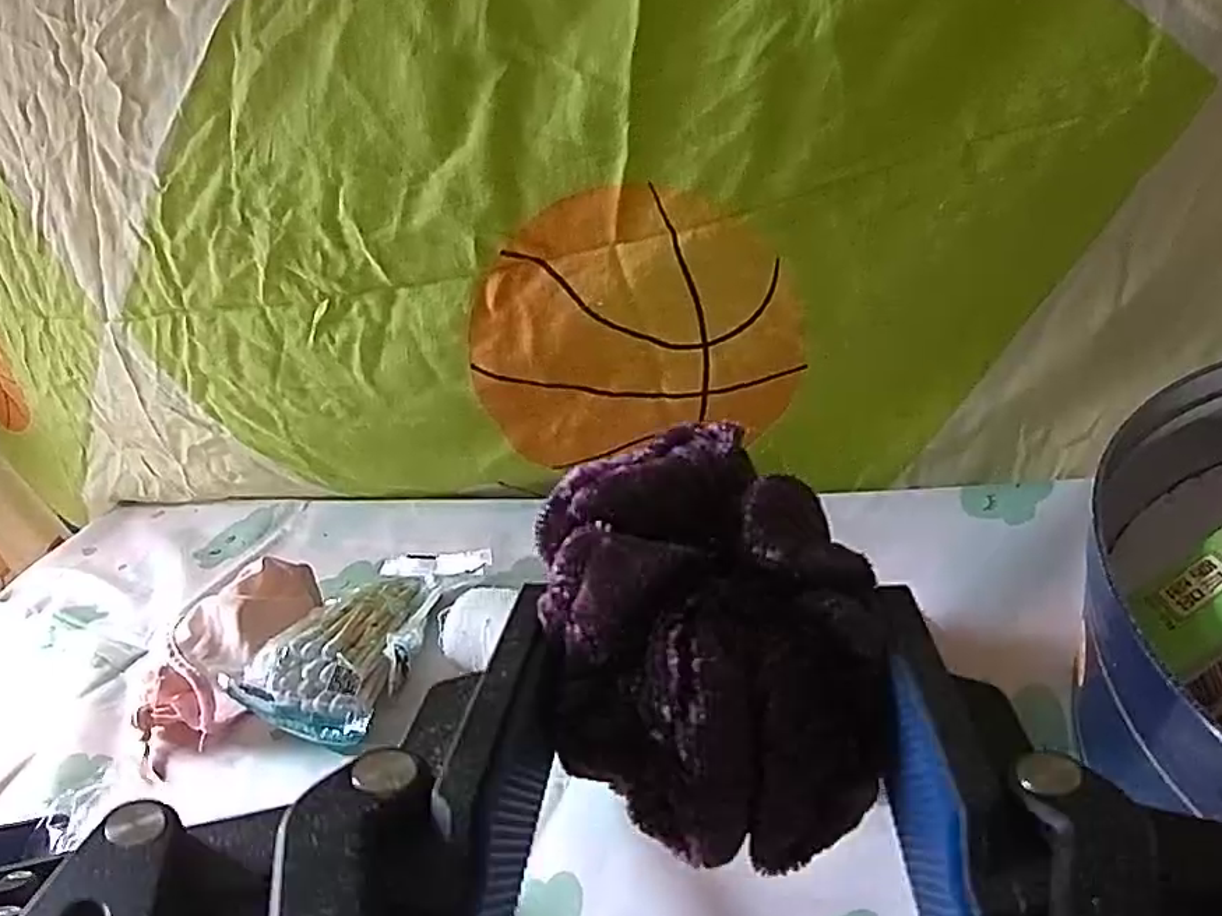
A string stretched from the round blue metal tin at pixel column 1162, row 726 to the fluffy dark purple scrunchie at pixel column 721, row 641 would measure 119 millimeters.
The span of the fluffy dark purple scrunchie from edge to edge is 41 millimeters.
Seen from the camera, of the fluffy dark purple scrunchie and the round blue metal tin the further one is the round blue metal tin.
